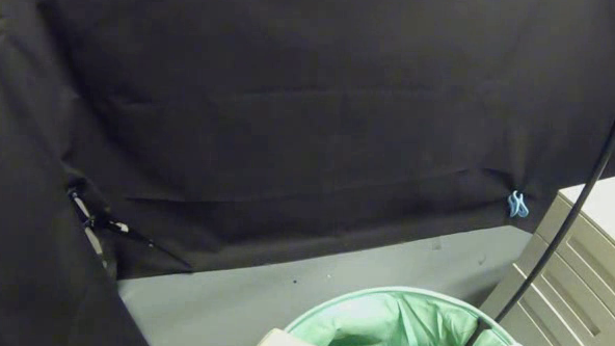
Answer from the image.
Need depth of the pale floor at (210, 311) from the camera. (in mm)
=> about 827 millimeters
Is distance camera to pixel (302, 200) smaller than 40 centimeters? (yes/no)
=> no
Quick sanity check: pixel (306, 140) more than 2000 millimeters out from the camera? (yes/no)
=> no
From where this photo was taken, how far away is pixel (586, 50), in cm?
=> about 61.4 centimeters
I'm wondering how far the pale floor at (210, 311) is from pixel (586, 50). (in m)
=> about 1.353 meters
